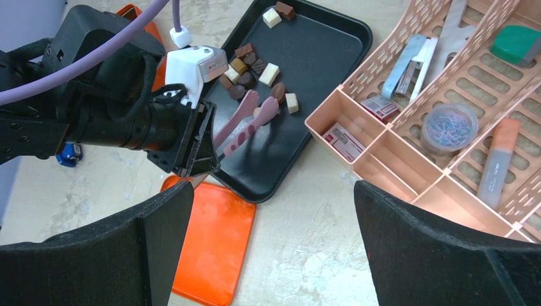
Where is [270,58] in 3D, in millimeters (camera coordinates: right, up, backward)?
(-10, 181, -504)

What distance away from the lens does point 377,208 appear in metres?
0.116

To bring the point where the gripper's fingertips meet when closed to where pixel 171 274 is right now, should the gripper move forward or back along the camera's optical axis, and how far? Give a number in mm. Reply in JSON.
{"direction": "back", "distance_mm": 30}

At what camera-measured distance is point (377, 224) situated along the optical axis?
11.5cm

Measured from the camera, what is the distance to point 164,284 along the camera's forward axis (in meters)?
0.111

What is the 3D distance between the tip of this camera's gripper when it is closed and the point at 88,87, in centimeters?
17.9

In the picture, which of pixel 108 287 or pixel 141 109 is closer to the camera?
pixel 108 287

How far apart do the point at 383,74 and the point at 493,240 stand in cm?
40.6

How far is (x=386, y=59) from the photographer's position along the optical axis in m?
0.403

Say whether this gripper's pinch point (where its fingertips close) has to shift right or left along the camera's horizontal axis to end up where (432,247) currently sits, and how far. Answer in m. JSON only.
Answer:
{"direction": "right", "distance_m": 0.045}

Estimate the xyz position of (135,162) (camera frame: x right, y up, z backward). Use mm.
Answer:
(-277, -10, -545)

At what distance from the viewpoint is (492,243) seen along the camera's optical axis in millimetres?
65

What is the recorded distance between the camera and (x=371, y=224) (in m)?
0.123

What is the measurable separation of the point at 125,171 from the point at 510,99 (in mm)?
649

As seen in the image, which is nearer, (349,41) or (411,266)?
(411,266)

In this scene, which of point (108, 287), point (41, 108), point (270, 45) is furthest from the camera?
point (270, 45)

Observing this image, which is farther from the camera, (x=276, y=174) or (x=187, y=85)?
(x=276, y=174)

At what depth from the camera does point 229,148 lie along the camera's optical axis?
0.421m

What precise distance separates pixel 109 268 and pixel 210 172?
32.8 cm

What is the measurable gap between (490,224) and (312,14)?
0.414m

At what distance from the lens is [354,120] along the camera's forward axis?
1.351ft

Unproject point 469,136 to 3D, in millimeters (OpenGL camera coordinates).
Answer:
(236, 26, -334)

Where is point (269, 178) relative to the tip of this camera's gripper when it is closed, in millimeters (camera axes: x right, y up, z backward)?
(-9, -19, -304)

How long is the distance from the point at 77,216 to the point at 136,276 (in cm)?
59.9

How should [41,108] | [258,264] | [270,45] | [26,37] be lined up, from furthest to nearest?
1. [26,37]
2. [270,45]
3. [258,264]
4. [41,108]

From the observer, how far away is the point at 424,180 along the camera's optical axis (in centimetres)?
37.6

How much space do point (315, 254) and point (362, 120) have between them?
8.13 inches
